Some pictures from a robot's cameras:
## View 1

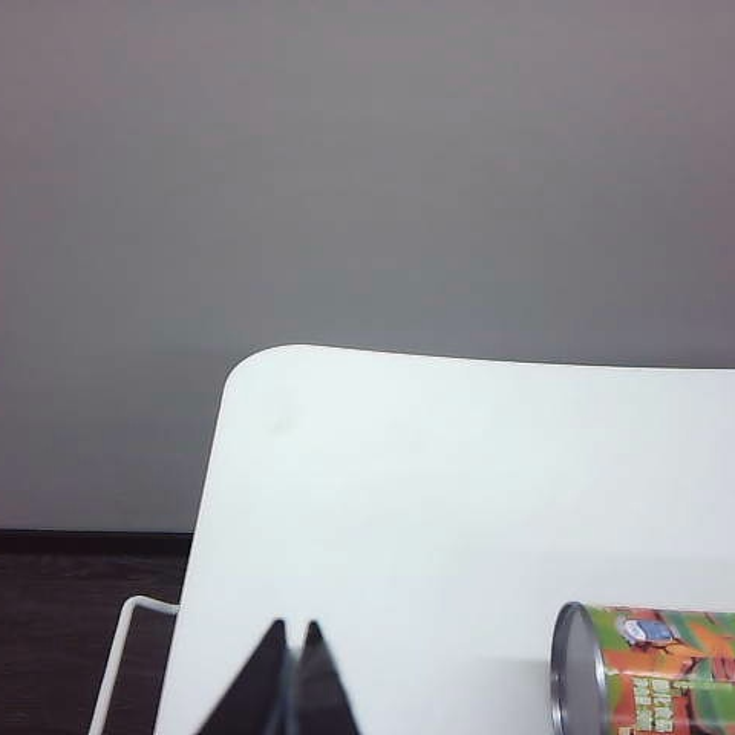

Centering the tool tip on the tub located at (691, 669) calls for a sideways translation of 124 mm to the right.
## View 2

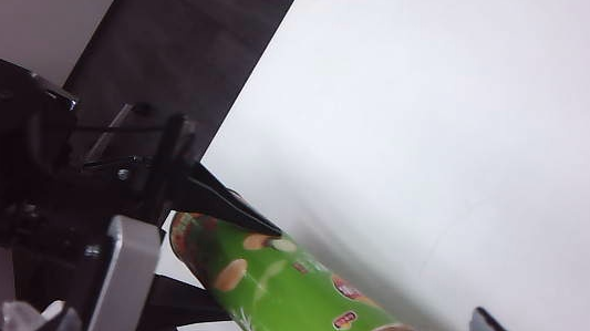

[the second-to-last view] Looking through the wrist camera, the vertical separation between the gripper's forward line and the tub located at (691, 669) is 132 mm down.
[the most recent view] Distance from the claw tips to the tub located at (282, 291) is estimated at 191 mm.
